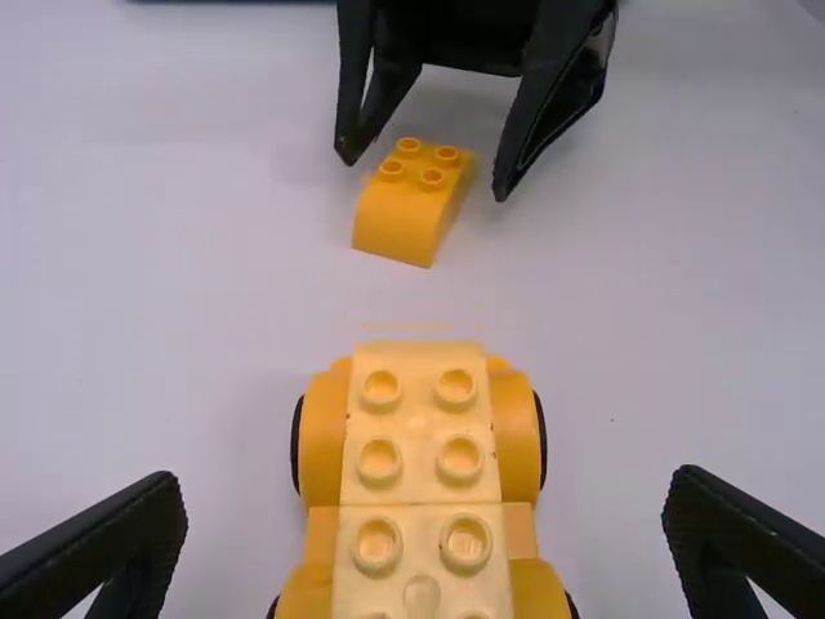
how much further forward from the fingertips to the block located at [410, 200]
(1) 19.3 cm (2) 11.5 cm

(2)

Vertical misalignment, gripper frame, to the block located at [410, 200]: how much and which way?
(1) 2.8 cm up (2) 2.8 cm down

(1)

